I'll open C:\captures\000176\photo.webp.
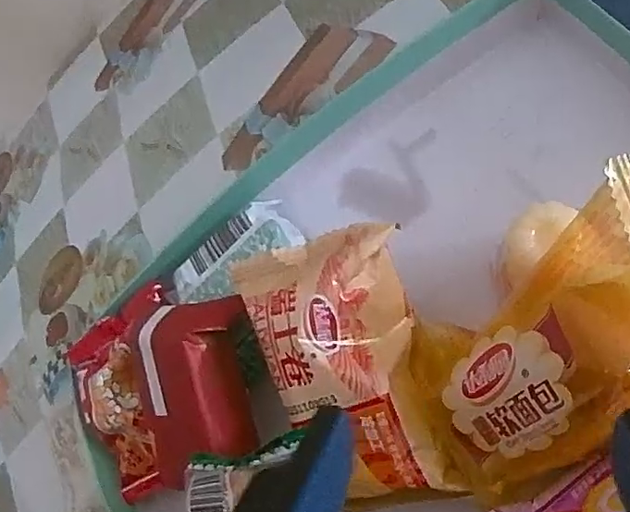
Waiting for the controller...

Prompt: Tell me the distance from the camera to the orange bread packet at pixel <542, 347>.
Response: 125 millimetres

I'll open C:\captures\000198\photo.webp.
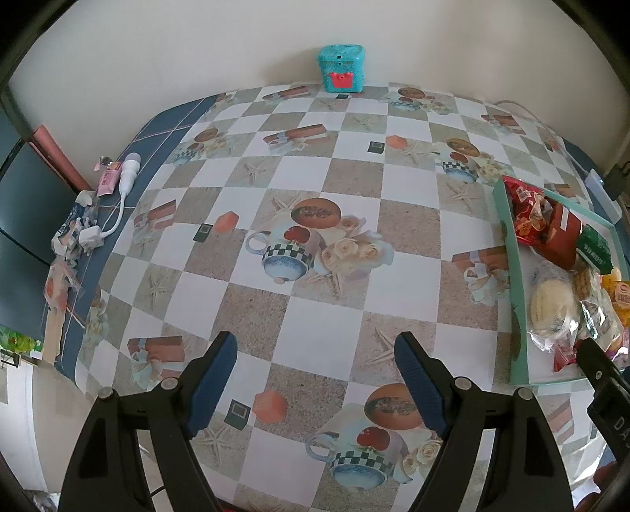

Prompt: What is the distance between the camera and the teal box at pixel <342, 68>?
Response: 304 millimetres

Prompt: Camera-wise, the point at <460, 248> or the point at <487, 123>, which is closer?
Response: the point at <460, 248>

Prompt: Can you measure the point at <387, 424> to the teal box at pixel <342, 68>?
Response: 489 millimetres

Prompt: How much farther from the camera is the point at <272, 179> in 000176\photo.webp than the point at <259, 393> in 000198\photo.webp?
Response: 66 millimetres

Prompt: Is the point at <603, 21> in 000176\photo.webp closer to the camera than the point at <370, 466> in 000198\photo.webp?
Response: no

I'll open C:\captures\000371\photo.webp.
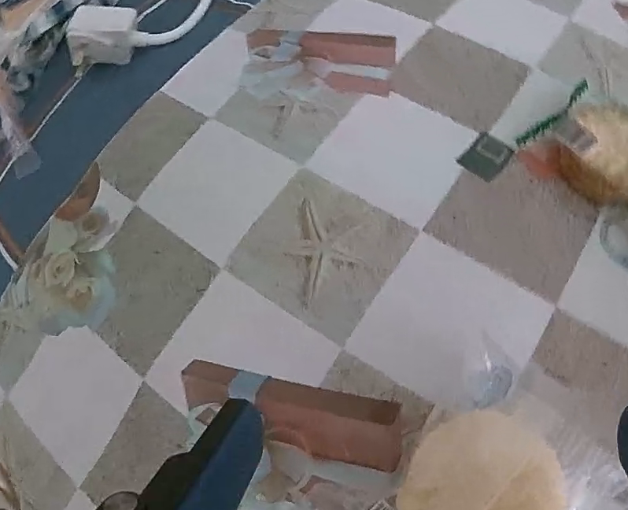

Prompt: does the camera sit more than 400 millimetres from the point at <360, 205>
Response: no

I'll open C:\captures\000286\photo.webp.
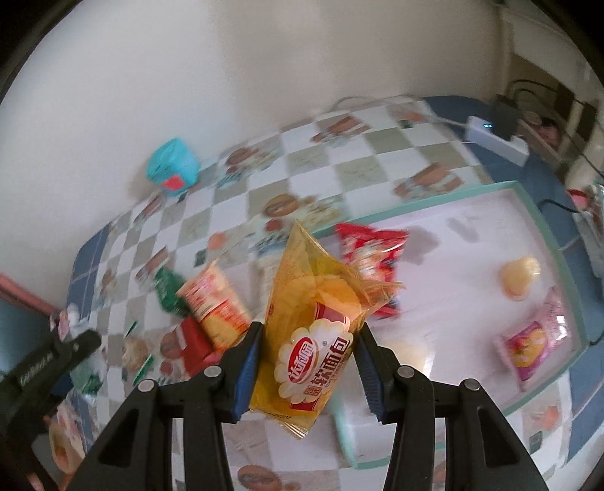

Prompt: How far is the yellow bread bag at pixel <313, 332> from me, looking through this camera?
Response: 94 millimetres

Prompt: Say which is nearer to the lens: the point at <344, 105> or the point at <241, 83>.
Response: the point at <241, 83>

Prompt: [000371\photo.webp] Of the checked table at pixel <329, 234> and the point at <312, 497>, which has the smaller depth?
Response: the point at <312, 497>

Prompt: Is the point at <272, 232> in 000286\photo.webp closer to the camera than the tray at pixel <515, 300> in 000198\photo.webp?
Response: no

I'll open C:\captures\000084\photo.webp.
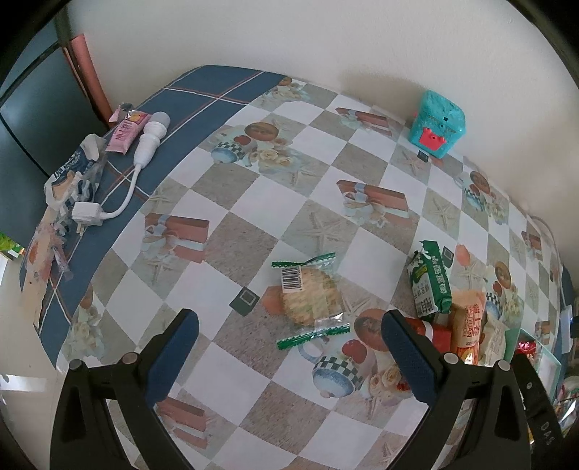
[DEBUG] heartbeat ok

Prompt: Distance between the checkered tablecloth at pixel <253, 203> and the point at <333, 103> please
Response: 250 millimetres

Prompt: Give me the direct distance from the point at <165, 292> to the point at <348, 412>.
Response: 220 millimetres

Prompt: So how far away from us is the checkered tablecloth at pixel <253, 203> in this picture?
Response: 245 millimetres

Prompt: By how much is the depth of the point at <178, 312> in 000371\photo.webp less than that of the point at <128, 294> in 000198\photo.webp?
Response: 36 millimetres

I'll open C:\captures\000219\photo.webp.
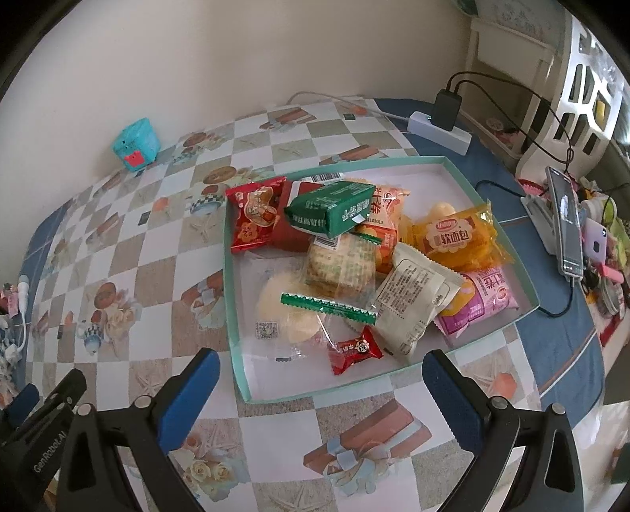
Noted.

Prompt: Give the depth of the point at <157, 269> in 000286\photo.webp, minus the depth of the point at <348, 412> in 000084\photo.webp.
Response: 161 millimetres

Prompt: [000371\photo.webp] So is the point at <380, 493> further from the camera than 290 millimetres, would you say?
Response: no

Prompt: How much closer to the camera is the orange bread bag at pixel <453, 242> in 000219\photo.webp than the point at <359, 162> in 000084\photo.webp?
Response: 93 millimetres

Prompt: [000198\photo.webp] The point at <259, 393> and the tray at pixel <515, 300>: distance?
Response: 247 millimetres

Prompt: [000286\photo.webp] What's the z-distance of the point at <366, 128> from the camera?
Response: 330 millimetres

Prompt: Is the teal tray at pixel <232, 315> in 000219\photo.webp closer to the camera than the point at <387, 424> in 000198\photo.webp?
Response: no

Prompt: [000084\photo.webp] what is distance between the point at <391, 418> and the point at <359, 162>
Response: 313 millimetres

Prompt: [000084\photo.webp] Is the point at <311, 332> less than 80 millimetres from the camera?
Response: no

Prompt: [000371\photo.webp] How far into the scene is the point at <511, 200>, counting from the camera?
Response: 204 millimetres

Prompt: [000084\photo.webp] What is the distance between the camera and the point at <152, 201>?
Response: 244 millimetres

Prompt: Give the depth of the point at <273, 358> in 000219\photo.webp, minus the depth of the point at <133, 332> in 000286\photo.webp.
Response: -98 millimetres

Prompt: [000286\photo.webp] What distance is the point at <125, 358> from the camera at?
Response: 249 millimetres

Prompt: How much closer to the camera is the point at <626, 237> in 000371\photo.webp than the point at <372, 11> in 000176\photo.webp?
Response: 88 millimetres

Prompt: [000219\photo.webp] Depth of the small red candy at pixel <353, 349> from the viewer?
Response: 179 millimetres

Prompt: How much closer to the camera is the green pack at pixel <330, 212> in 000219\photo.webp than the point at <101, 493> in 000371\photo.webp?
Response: 28 millimetres

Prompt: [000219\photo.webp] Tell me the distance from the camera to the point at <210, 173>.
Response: 342 millimetres

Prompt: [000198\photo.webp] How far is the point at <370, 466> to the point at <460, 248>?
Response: 216 millimetres

